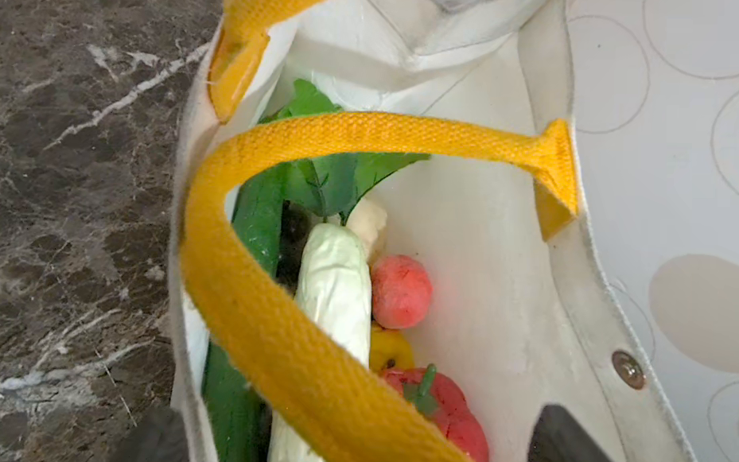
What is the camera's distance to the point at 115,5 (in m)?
0.342

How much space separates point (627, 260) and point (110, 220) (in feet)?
1.510

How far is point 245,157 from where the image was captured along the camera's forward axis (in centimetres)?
15.6

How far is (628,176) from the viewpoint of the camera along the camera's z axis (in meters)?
0.503

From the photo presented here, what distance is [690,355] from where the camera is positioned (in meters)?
0.528

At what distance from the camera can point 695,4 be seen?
406 millimetres

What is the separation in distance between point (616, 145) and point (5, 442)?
19.48 inches

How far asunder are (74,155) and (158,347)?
0.387ft

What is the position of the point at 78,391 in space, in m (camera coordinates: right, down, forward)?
(-0.155, 0.077, 0.294)

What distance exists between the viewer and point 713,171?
0.448m

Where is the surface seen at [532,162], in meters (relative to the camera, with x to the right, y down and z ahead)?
(0.059, -0.024, 0.194)

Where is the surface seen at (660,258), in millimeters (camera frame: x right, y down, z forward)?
(268, 19, 512)

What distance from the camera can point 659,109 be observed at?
458mm

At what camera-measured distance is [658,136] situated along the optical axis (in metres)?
0.469

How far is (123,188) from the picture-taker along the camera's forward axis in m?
0.325

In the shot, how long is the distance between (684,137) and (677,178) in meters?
0.035
